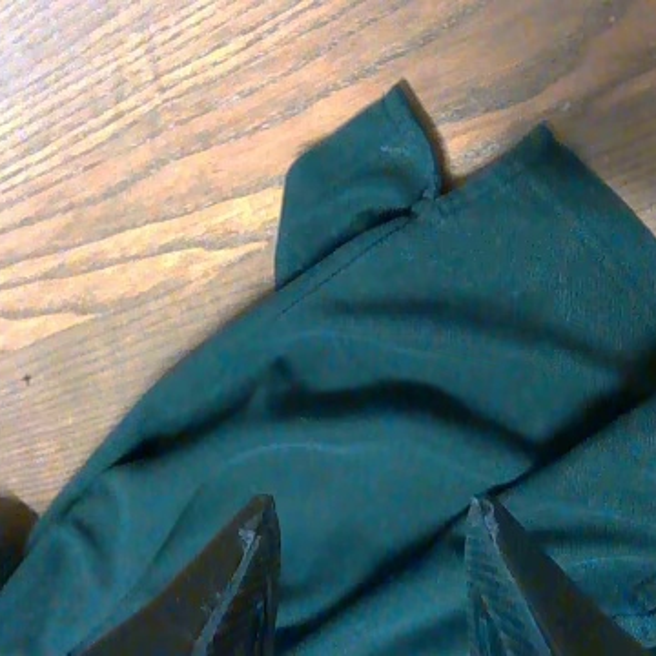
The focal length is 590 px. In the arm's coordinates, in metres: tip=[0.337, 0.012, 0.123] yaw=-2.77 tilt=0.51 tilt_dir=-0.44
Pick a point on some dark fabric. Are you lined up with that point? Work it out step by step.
Dark fabric: at (485, 352)
Spot straight below the gripper: (503, 401)
Gap right in the picture ~ -0.007 m
Gap up in the picture ~ 0.017 m
Picture right, in the arm's axes = (cos(yaw), sin(yaw)) = (cos(-2.77), sin(-2.77)) = (-0.932, -0.363)
Picture up, in the arm's axes = (-sin(yaw), cos(yaw)) = (0.363, -0.932)
Move = gap right * picture right + gap up * picture up = -0.007 * (-0.932, -0.363) + 0.017 * (0.363, -0.932) = (0.013, -0.013) m
Target = tip + move = (0.337, 0.012) + (0.013, -0.013) = (0.350, -0.001) m
Distance to move = sqrt(0.013**2 + (-0.013)**2) = 0.018 m
Lined up (within 0.02 m)? 0.018 < 0.02, so yes
